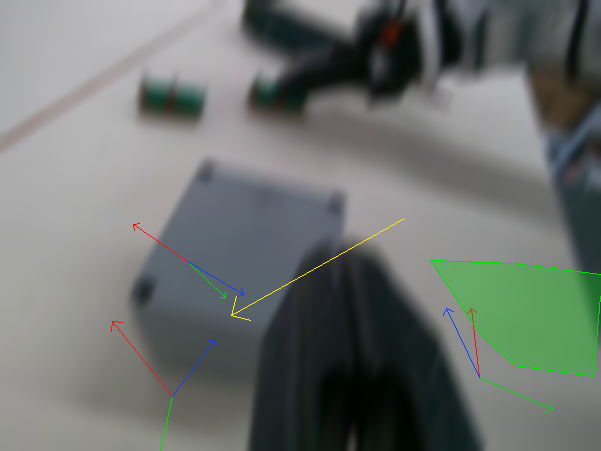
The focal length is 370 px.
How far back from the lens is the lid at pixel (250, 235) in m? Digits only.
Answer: 0.150
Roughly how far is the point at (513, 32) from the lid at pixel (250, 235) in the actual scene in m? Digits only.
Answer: 0.246
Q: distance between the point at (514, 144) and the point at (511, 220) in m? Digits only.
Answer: 0.121
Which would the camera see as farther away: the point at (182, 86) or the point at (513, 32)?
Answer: point at (182, 86)
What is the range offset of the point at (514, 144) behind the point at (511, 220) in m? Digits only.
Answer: 0.081
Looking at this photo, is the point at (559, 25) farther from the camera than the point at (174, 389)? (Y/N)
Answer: Y.
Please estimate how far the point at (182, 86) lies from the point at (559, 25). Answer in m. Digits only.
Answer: 0.283
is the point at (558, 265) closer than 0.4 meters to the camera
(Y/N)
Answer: Y.
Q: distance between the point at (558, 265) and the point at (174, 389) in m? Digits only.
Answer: 0.259
